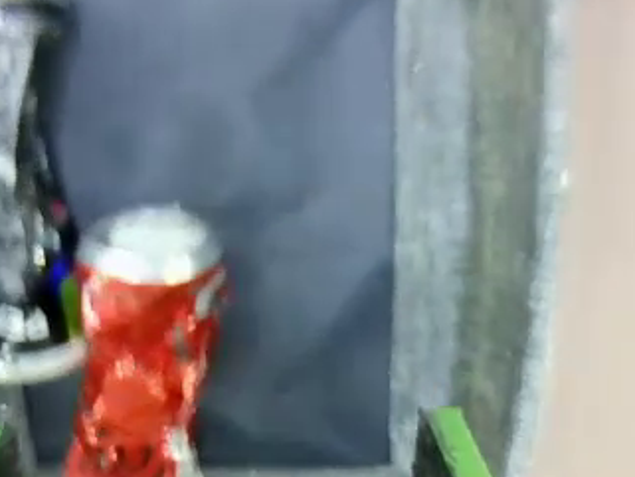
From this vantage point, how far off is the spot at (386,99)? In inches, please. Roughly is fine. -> The z-distance from the camera to the spot at (386,99) is 10 inches.
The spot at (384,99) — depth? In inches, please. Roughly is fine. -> The camera sees the spot at (384,99) at a depth of 10 inches.
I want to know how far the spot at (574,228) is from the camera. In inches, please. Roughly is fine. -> From where the picture was taken, the spot at (574,228) is about 12 inches away.
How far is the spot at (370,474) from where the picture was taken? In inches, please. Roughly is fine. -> Seen from the camera, the spot at (370,474) lies at a depth of 12 inches.
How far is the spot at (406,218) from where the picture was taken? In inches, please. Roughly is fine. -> The distance from the camera to the spot at (406,218) is 11 inches.
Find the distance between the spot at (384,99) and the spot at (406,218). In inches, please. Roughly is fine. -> distance from the spot at (384,99) to the spot at (406,218) is roughly 2 inches
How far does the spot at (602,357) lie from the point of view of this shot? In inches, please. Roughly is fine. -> The spot at (602,357) is at a depth of 12 inches.
